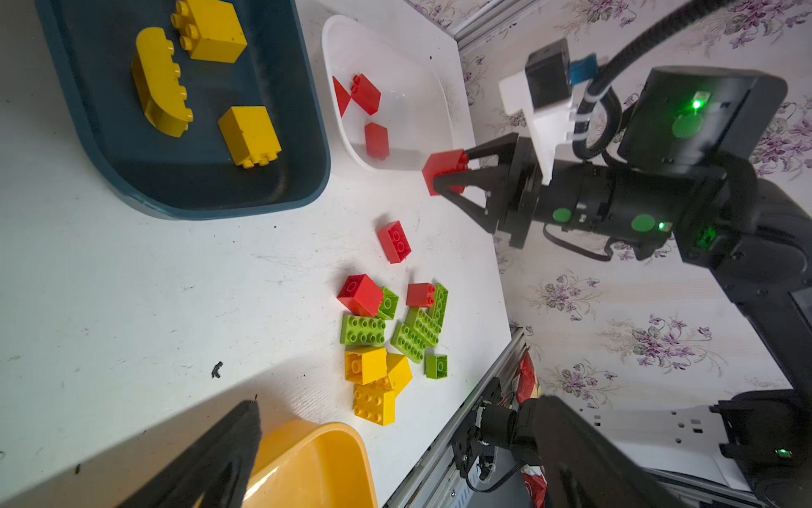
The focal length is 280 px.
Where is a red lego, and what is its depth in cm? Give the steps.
Pixel: (362, 295)
Endpoints: (343, 285), (379, 305)
Apparent size = √((379 − 343)² + (305 − 285)²) = 41 px
Physical size ≈ 4.9 cm
Depth = focal length × physical size / apparent size = 280 × 4.9 / 41 = 33.5 cm
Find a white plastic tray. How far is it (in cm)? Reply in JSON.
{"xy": [412, 111], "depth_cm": 48.6}
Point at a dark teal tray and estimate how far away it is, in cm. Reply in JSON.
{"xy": [182, 175], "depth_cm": 23.3}
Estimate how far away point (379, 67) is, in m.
0.402
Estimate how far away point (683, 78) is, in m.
0.180
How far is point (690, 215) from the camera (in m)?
0.224
